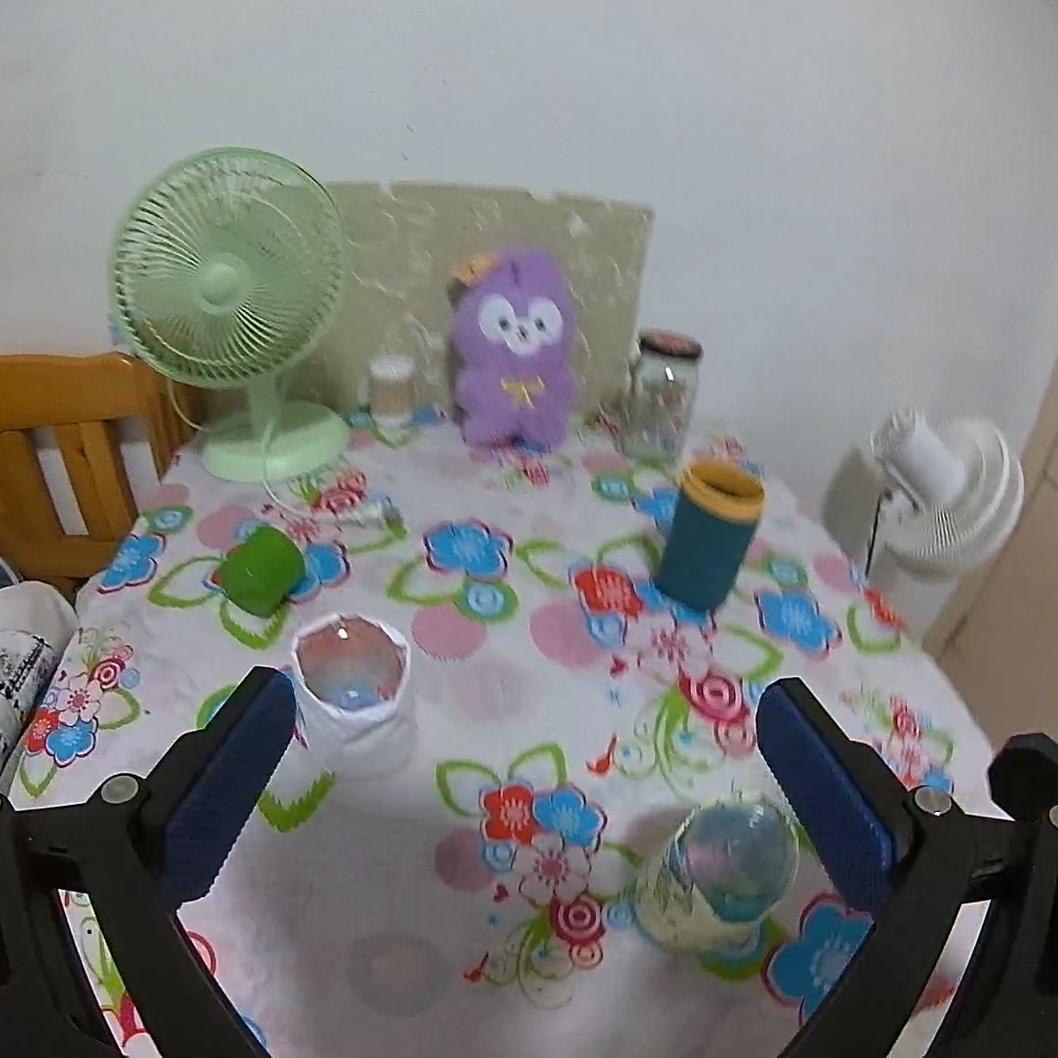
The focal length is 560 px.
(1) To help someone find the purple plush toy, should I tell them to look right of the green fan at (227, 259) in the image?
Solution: Yes.
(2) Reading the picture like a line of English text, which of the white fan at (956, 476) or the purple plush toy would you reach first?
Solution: The purple plush toy.
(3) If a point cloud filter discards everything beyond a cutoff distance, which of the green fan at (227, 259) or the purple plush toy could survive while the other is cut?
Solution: The green fan.
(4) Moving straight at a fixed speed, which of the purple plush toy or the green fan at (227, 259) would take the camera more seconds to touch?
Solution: The purple plush toy.
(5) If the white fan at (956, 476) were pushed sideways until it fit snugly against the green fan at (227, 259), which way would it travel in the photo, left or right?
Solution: Left.
